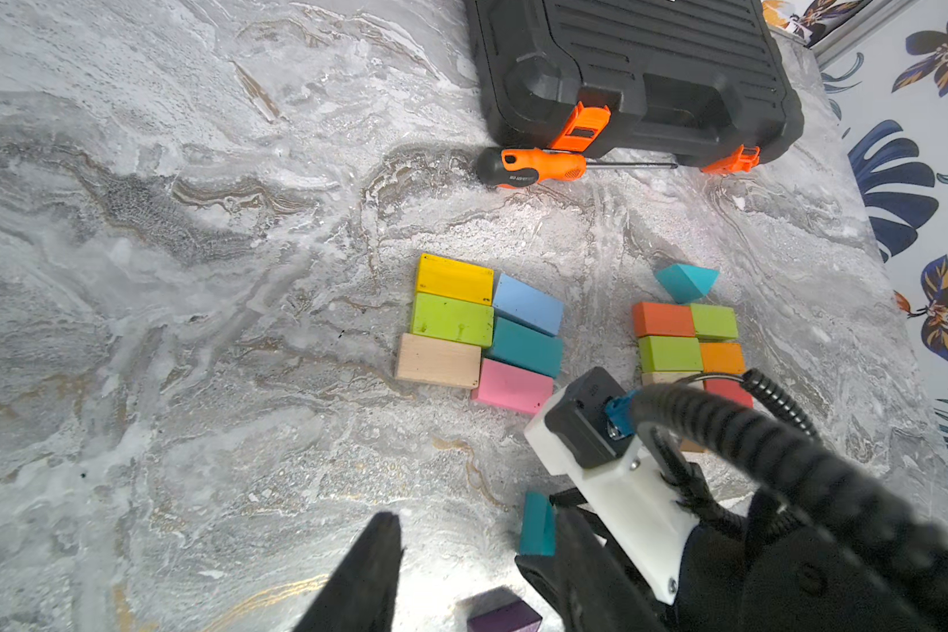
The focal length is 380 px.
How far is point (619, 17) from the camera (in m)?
0.338
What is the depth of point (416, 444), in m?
0.267
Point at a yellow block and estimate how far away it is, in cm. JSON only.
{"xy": [451, 279], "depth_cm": 29.1}
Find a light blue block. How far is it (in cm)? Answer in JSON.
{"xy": [535, 309], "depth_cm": 31.1}
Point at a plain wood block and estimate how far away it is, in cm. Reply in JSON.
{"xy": [439, 362], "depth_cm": 27.3}
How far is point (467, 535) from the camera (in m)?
0.264
